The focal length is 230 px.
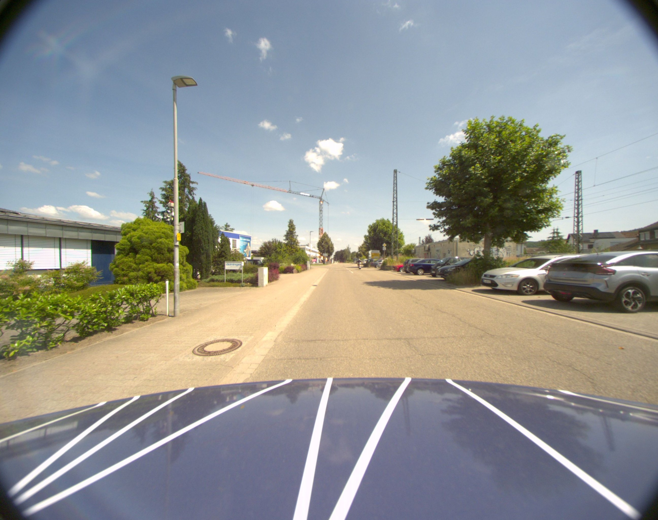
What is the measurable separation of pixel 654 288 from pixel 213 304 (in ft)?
42.5

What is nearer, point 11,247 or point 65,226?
point 11,247

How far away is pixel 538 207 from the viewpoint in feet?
39.4

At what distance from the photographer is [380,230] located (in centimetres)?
4211

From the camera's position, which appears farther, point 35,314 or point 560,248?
point 560,248

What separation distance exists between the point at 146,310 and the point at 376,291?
29.4 ft

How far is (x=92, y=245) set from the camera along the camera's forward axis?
1219cm

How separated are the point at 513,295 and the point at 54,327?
41.4 feet

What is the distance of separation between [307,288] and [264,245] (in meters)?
32.2

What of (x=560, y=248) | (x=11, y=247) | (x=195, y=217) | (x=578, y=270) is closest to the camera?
(x=578, y=270)

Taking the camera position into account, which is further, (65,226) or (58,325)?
(65,226)

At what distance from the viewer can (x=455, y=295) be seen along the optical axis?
33.0ft

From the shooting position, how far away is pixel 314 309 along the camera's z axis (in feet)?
25.7

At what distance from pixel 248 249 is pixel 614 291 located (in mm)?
41902

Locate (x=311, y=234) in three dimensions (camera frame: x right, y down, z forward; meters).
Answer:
(-3.32, -4.78, 39.92)

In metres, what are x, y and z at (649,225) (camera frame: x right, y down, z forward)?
(44.69, -5.18, 32.39)

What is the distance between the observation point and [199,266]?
48.7ft

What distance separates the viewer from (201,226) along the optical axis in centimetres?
1446

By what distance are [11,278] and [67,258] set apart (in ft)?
10.7

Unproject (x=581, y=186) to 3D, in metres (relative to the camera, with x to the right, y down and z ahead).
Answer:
(31.04, -9.40, 28.53)

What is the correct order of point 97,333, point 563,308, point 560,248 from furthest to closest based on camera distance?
point 560,248 > point 563,308 > point 97,333

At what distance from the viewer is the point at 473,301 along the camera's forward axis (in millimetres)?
8606

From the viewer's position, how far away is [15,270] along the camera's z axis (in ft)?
28.0
